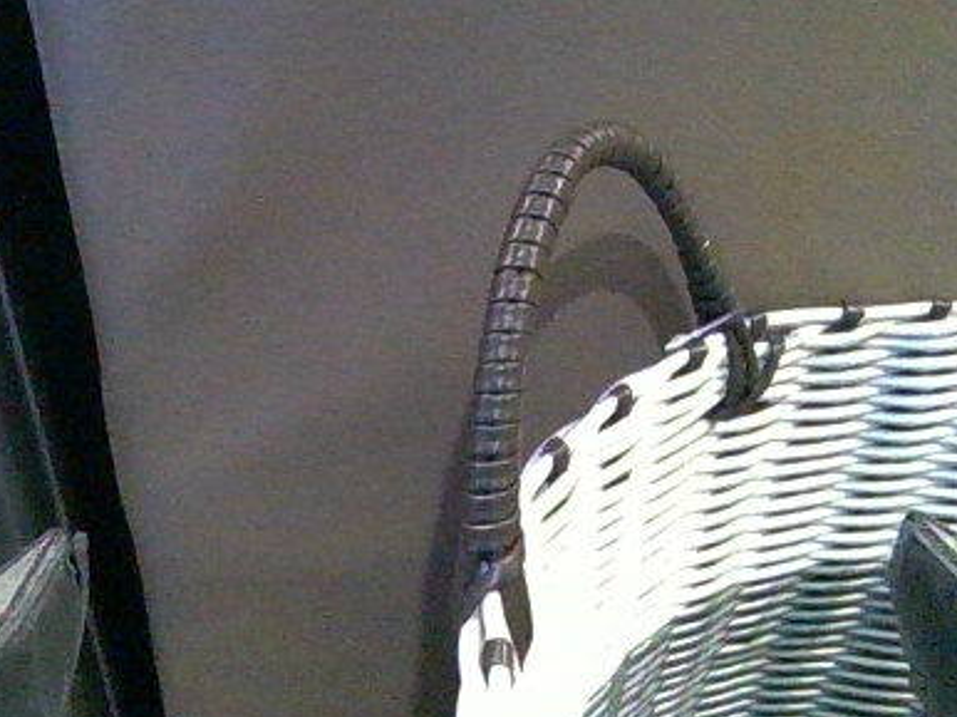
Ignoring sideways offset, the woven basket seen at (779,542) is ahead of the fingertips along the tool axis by 7.9 inches.
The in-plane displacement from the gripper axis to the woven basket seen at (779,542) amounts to 5.5 inches right and 7.2 inches down.
